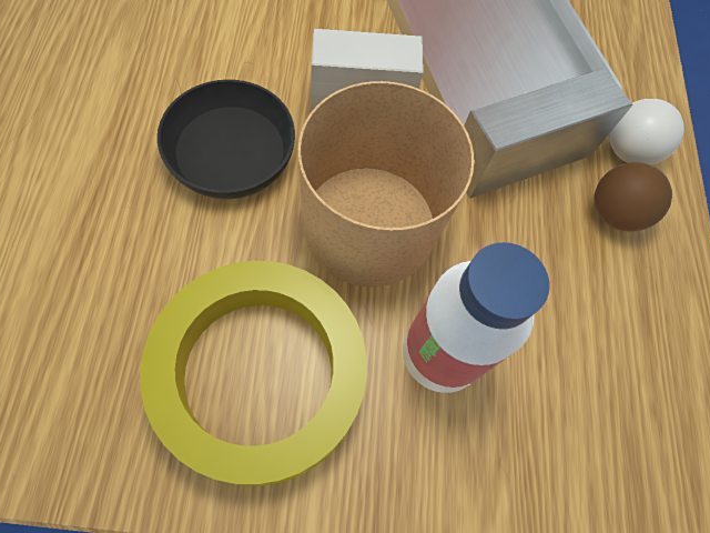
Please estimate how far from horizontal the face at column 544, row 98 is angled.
0 deg
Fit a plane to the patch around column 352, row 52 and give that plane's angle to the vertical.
90 deg
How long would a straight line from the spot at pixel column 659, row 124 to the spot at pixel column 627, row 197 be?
53 millimetres
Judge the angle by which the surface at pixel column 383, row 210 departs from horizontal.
0 deg
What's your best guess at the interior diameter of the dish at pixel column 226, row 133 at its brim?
76 millimetres
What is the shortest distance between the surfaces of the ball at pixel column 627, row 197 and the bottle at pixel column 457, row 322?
101 millimetres
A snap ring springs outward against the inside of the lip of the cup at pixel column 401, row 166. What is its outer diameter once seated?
80 millimetres
